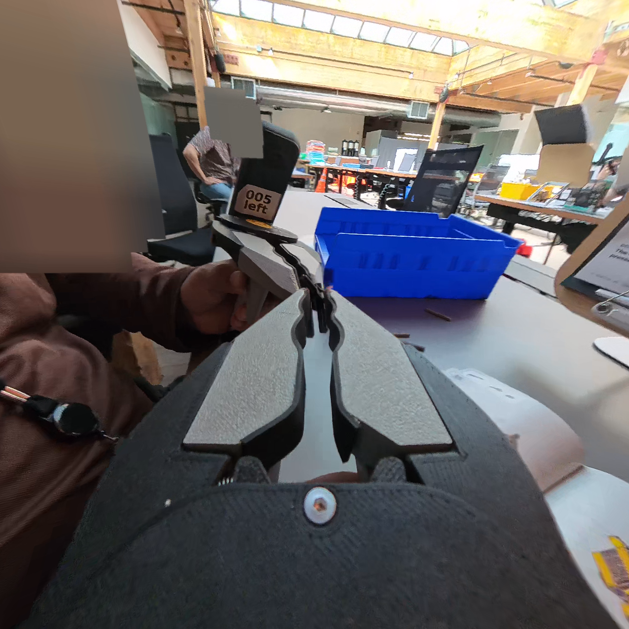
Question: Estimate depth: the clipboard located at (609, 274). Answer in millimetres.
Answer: I'd estimate 298 millimetres.

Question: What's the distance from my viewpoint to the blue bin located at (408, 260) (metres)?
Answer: 0.401 metres from the camera.

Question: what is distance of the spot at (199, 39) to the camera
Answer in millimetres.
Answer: Close to 3811 millimetres.

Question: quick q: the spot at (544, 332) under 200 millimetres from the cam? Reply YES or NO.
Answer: NO

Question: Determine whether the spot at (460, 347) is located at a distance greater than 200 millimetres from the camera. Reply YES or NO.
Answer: YES

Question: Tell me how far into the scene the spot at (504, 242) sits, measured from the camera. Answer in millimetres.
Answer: About 393 millimetres.

